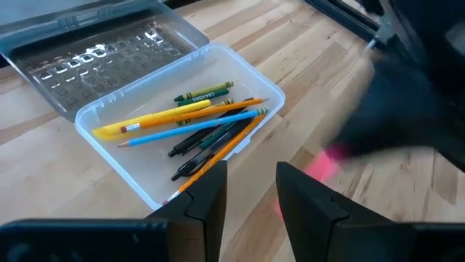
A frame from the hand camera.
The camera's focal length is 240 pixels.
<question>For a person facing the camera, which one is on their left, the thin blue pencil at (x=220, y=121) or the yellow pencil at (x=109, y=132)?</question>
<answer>The thin blue pencil</answer>
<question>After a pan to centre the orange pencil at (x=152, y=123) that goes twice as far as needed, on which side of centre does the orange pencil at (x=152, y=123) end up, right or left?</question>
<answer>Right</answer>
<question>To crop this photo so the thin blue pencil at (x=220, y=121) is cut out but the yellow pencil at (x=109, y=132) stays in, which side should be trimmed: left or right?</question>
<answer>Right</answer>
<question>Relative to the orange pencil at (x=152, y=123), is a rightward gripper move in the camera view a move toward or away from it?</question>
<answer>Away from</answer>
